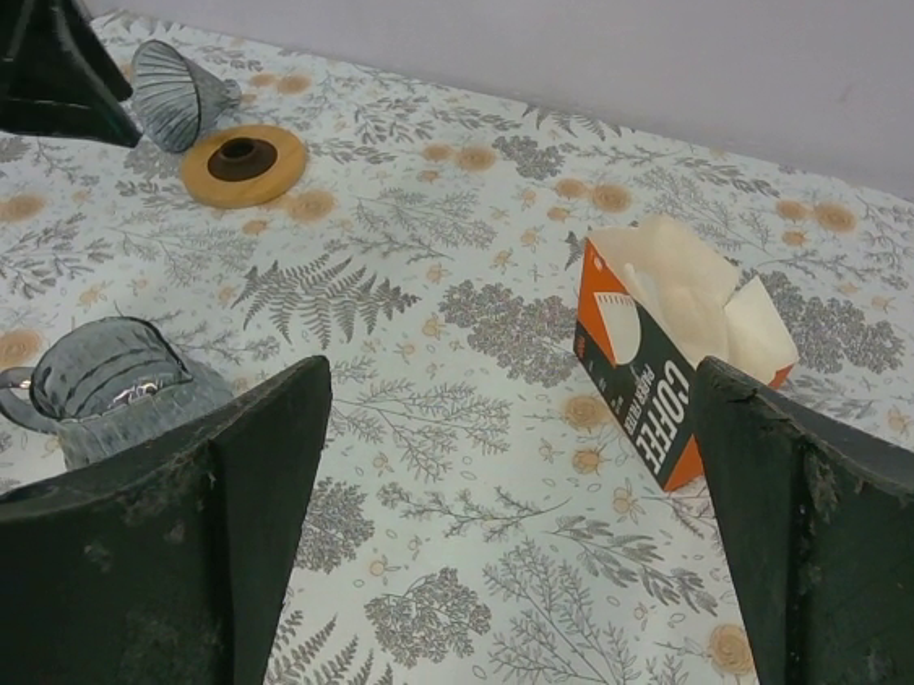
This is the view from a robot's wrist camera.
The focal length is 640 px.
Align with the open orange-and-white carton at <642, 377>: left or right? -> right
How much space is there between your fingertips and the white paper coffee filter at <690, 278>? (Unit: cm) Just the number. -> 30.1
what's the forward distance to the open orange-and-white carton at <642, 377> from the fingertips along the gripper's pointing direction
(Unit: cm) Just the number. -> 13.7
